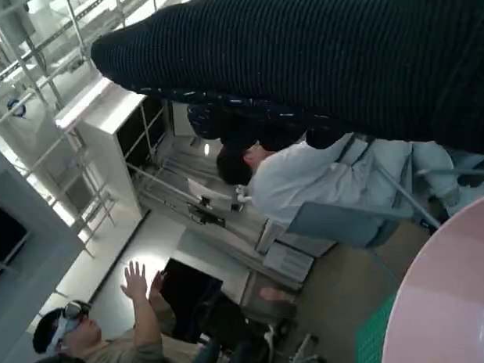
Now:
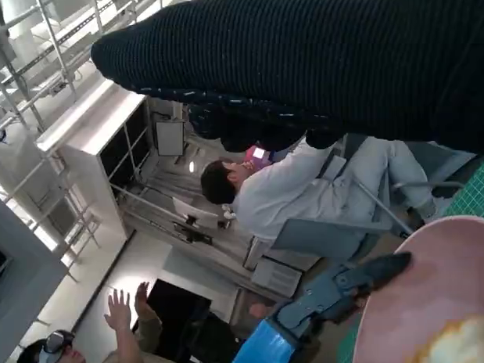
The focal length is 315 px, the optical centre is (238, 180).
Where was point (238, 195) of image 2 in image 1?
[254, 176]
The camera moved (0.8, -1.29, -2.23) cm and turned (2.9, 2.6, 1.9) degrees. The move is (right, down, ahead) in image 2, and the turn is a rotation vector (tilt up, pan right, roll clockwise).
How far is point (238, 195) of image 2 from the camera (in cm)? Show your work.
Match in image 1: (254, 176)
Lens distortion: small
Corrected for the turn = (254, 176) rotated by (-2.9, -2.6, -1.9) degrees = (240, 192)
Parallax in y = 192 − 195 = -3 px, too small to triangulate
Estimated depth ≈ 122.7 cm
